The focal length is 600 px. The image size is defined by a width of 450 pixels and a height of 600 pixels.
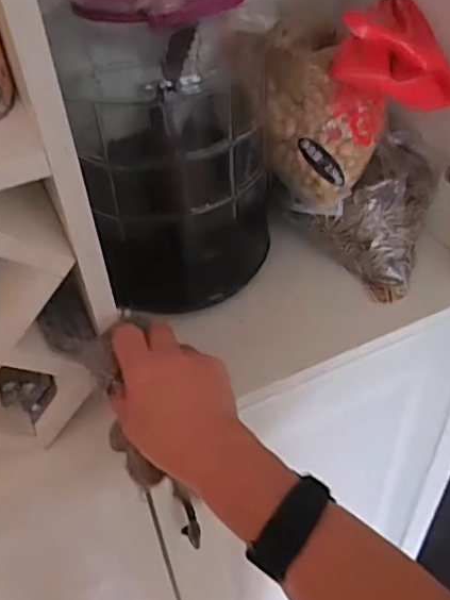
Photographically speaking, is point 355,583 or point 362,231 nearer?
point 355,583

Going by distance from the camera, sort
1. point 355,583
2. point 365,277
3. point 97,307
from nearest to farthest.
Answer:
point 355,583 → point 97,307 → point 365,277

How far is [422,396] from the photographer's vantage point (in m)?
0.78

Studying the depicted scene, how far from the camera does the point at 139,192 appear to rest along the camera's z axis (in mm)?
546

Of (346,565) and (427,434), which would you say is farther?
(427,434)

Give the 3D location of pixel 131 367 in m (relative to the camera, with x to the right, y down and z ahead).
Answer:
(-0.067, 0.048, 0.430)

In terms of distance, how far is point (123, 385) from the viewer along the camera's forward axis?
0.43 meters

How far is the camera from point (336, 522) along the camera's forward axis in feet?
1.24

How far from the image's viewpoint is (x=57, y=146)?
13.80 inches

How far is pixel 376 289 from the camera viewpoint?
67.0 cm

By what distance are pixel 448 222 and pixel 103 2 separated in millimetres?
462

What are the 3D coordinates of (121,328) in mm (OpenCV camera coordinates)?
(-79, 21, 458)

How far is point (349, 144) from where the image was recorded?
59.9 centimetres

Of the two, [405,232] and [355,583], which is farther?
[405,232]

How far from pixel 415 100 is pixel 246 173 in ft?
0.58

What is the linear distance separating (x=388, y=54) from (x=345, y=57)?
4.3 centimetres

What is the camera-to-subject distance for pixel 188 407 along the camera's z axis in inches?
16.58

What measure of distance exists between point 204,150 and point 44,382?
0.840 feet

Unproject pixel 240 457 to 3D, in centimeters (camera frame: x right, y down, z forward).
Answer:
(1.1, 10.6, 41.1)

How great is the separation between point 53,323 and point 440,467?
72.7 cm

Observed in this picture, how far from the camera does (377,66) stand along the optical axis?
0.54 m

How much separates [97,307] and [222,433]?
13.1 cm

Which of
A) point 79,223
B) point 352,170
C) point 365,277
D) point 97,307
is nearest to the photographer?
point 79,223
